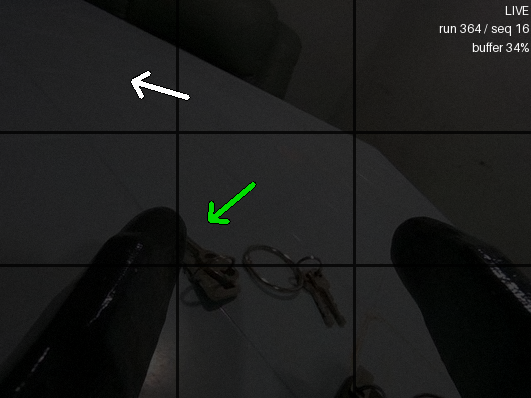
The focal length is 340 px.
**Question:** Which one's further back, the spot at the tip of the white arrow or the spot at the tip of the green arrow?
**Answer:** The spot at the tip of the white arrow

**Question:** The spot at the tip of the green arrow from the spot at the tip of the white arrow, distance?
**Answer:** 9.9 in

